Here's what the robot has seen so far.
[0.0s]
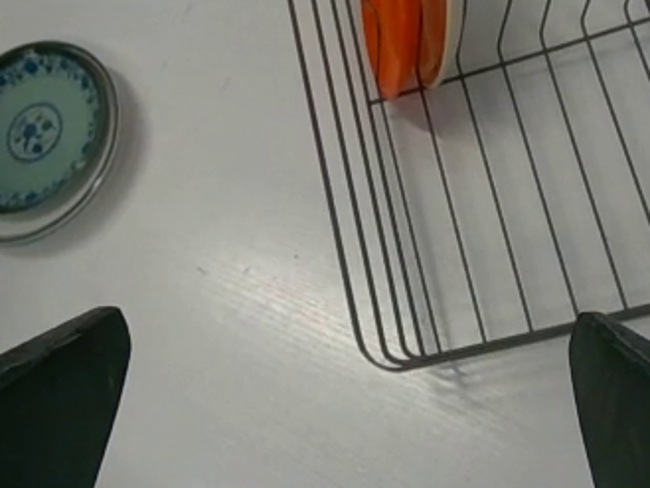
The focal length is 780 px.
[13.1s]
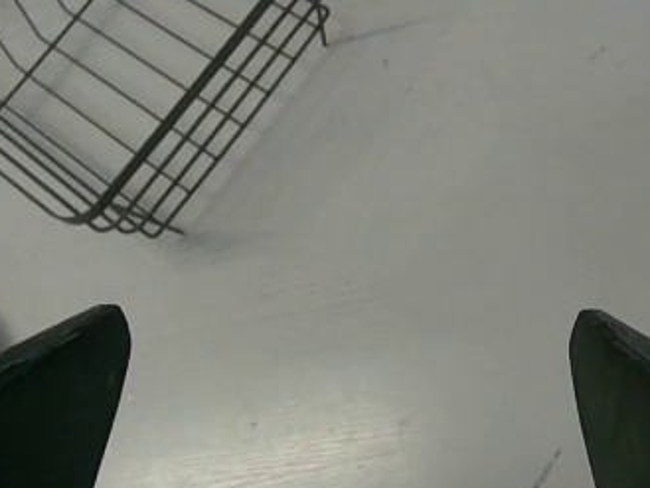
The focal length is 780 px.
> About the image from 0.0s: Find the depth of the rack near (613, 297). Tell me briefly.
Approximately 491 millimeters.
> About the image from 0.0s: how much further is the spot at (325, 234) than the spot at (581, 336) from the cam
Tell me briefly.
by 430 millimeters
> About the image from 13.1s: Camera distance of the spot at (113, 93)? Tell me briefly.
Roughly 617 millimeters from the viewpoint.
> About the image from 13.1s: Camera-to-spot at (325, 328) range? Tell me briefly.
Estimated at 510 millimeters.
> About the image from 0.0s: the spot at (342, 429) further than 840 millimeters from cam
No
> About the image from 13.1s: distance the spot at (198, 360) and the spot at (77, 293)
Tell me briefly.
Best guess: 112 millimeters.
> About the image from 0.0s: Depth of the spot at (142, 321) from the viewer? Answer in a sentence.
It's 598 millimeters away.
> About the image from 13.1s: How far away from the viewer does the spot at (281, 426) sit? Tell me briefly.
Estimated at 500 millimeters.
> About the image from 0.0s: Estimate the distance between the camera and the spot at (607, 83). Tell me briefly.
Somewhere near 531 millimeters.
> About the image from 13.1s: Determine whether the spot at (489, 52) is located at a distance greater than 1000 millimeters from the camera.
No
